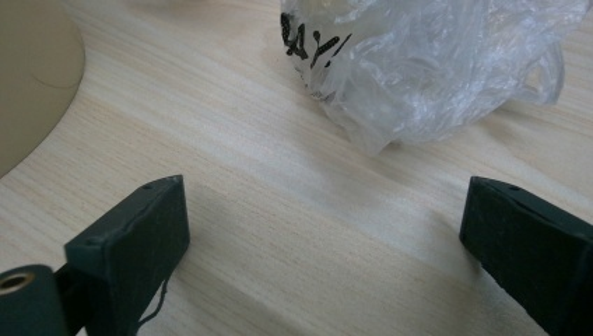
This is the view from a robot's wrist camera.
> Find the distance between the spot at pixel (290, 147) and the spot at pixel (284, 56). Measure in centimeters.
Just about 4.8 centimeters.
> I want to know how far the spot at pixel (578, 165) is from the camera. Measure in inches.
Roughly 4.4 inches from the viewpoint.
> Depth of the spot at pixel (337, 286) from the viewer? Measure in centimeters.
Roughly 9.3 centimeters from the viewpoint.
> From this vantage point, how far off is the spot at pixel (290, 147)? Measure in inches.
It's roughly 4.6 inches from the lens.
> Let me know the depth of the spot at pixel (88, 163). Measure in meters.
0.113 meters, roughly.
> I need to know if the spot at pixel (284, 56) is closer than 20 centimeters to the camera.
yes
